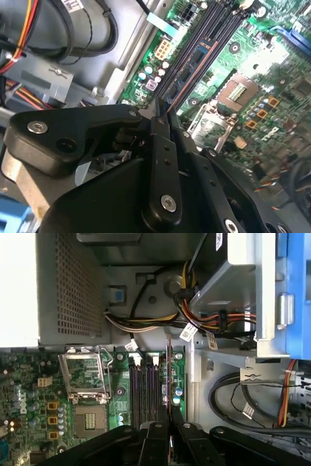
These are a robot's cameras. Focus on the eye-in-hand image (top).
Prompt: Compared with the point at (143,144), is the point at (174,13) closer to the camera? Write 1 for yes and 0 for no.
Response: 0

Prompt: Which is closer to where the photo was taken from, the point at (69,90) or the point at (29,148)?
Response: the point at (29,148)

Prompt: Please determine how far apart the point at (69,90) and the point at (143,144) are. Measure in centimeters.
Response: 14.6cm

Prompt: how far away is the motherboard near (262,58) from the camera in this shot
Measure in centimeters.
Response: 21.2cm

Prompt: What's the extra depth of the point at (248,84) beyond the point at (12,140) in centimeters?
Response: 16.1cm

Prompt: What is the depth value of the point at (270,18) in centimeters?
Response: 19.2cm

